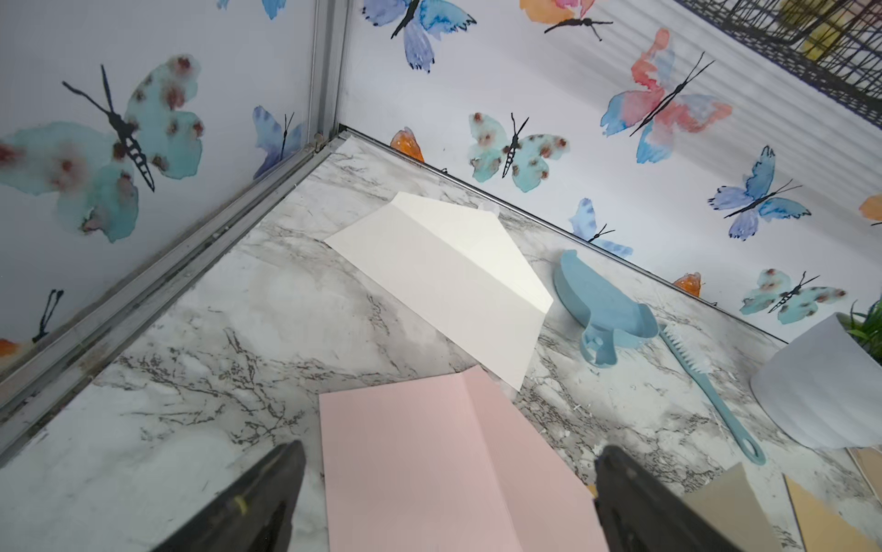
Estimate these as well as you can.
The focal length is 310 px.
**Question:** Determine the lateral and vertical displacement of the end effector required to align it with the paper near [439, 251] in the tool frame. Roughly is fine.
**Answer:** Move 1cm left and 4cm down.

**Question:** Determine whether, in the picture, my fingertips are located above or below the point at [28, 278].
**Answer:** The fingertips appear below the point at [28, 278] in the picture.

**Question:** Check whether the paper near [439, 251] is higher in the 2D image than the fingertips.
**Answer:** Yes.

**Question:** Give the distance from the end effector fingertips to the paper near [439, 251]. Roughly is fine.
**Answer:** 27cm away.

